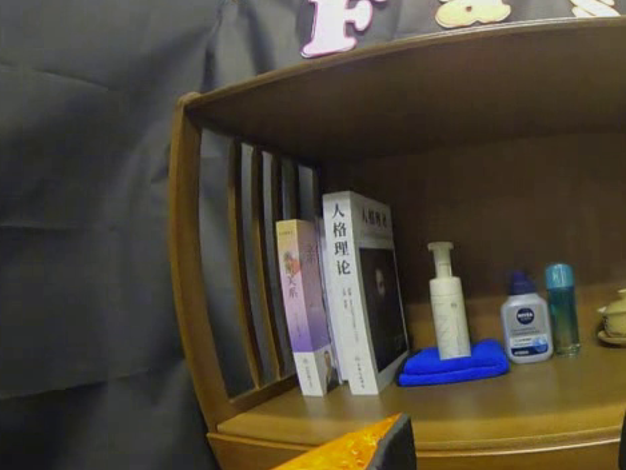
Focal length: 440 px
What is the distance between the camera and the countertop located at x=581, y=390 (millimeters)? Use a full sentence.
Relative to the camera, the countertop located at x=581, y=390 sits at a depth of 333mm.
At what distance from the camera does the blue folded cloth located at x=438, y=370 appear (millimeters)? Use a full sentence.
The blue folded cloth located at x=438, y=370 has a depth from the camera of 472mm.
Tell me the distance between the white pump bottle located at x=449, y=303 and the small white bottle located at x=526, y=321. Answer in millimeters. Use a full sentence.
The segment joining the white pump bottle located at x=449, y=303 and the small white bottle located at x=526, y=321 has a length of 102mm.
